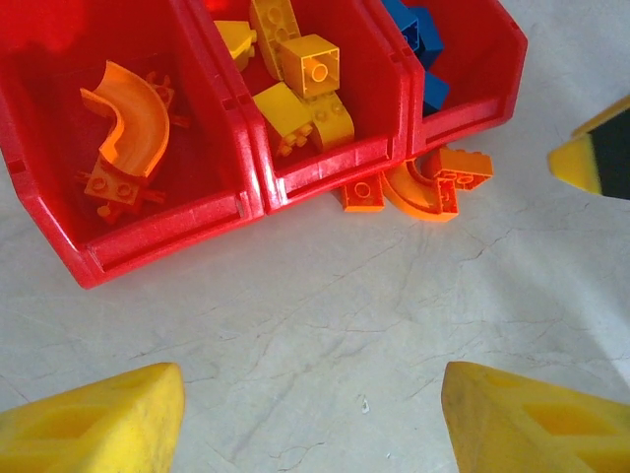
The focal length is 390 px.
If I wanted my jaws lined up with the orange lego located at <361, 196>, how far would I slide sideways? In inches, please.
Roughly 1.6 inches to the right.
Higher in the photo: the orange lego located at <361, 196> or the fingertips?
In the photo, the orange lego located at <361, 196> appears higher than the fingertips.
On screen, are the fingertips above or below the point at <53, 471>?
The fingertips appear above the point at <53, 471> in the shot.
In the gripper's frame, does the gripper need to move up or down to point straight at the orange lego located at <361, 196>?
Shift down.
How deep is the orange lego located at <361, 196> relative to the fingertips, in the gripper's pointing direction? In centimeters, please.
Estimated 21.8 centimeters.
